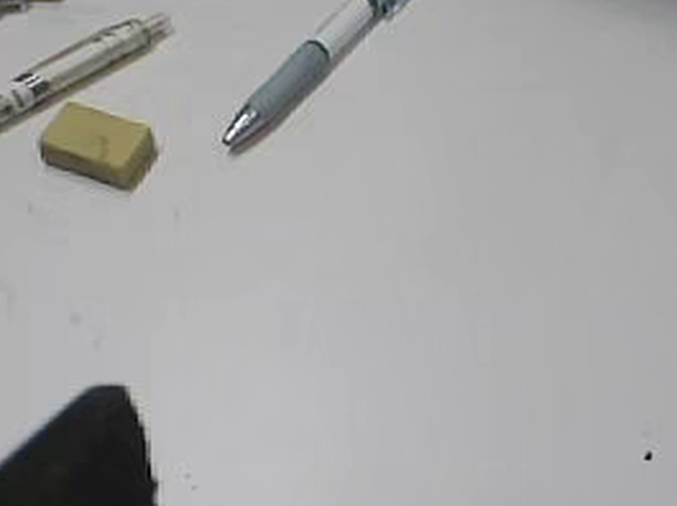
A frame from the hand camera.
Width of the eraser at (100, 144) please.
22 mm

